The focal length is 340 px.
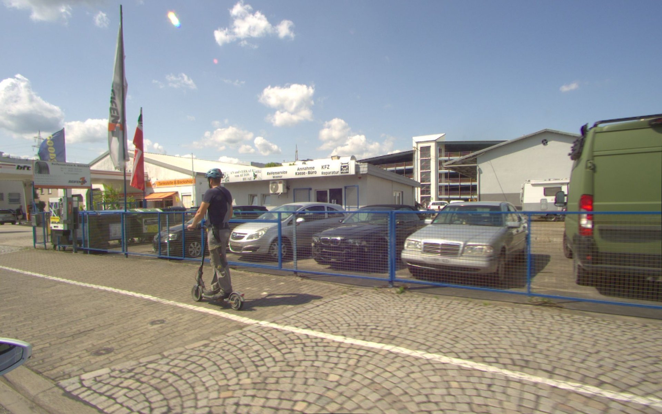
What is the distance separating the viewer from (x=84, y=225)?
1282 cm

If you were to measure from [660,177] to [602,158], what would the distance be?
2.25 ft

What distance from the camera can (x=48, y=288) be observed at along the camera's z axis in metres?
6.27

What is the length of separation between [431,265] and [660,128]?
3.66 metres

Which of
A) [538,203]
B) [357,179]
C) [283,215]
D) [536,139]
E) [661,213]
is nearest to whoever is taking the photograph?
[661,213]

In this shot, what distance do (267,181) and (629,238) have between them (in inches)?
644

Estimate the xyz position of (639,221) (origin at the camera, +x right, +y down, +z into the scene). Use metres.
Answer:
(4.19, 0.11, 4.60)

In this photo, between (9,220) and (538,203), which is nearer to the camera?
(538,203)

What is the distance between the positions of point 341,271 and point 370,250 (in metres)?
0.75

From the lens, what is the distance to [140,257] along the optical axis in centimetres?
993

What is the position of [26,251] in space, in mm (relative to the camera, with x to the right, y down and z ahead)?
(-10484, 1254, 11630)

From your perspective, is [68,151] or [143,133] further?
[68,151]

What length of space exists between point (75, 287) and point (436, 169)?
76.8m

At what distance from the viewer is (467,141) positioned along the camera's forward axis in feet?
240

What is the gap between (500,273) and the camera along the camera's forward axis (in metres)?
5.54

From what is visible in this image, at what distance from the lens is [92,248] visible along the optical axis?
10.5 meters

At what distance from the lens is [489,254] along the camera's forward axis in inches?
216

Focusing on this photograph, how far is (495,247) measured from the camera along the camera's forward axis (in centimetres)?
561

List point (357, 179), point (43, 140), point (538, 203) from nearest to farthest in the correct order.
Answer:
point (357, 179)
point (43, 140)
point (538, 203)

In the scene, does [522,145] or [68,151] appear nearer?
[68,151]

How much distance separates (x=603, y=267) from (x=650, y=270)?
2.08 ft

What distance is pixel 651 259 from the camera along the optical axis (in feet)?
14.8

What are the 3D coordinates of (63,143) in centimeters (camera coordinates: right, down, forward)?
(-1588, -396, 2009)
